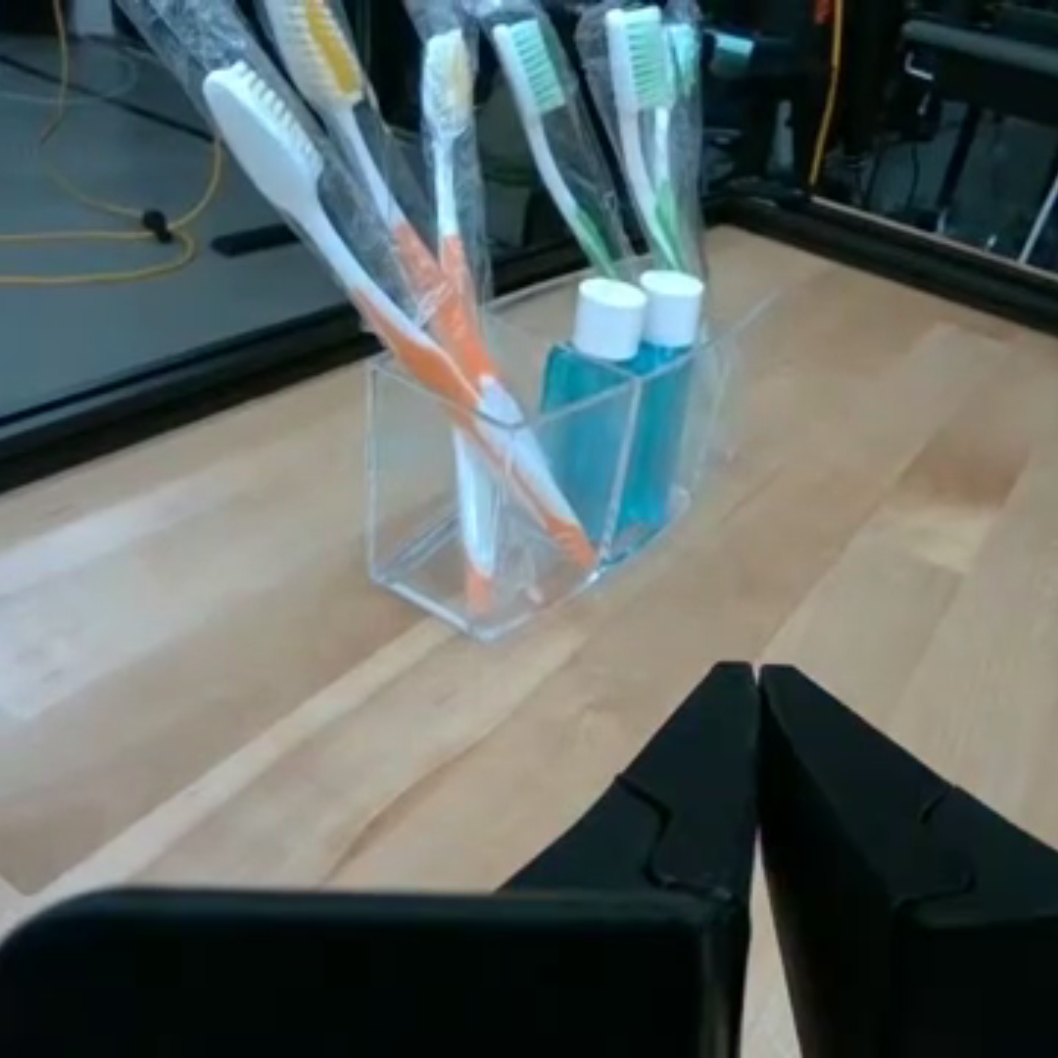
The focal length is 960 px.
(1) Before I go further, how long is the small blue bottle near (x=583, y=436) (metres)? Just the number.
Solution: 0.078
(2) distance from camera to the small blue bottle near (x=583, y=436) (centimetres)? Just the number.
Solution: 30.7
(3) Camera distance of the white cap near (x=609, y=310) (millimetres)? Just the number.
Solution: 305
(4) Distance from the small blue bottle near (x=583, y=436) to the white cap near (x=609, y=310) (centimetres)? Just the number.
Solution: 4.1
